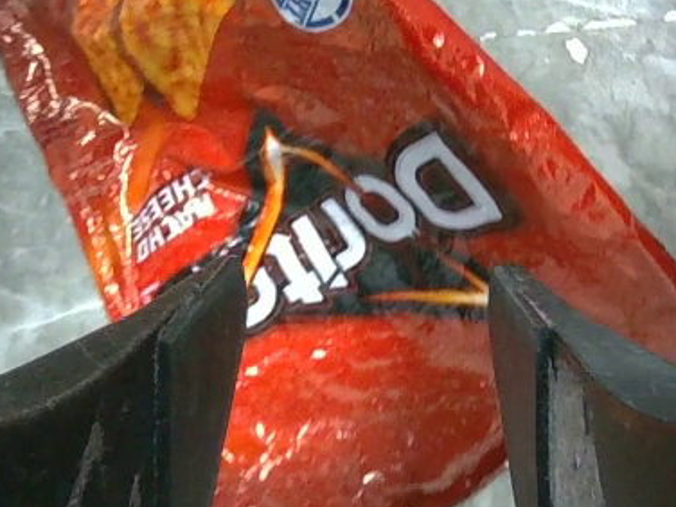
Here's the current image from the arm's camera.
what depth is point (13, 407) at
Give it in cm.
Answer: 7.8 centimetres.
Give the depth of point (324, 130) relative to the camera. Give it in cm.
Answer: 19.8 centimetres.
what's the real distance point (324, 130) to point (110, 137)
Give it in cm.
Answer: 8.6 centimetres.
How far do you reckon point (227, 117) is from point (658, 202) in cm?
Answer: 14.3 centimetres.
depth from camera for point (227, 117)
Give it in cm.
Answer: 21.1 centimetres.
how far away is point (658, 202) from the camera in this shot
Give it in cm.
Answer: 22.8 centimetres.
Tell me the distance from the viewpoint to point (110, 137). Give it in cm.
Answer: 24.3 centimetres.
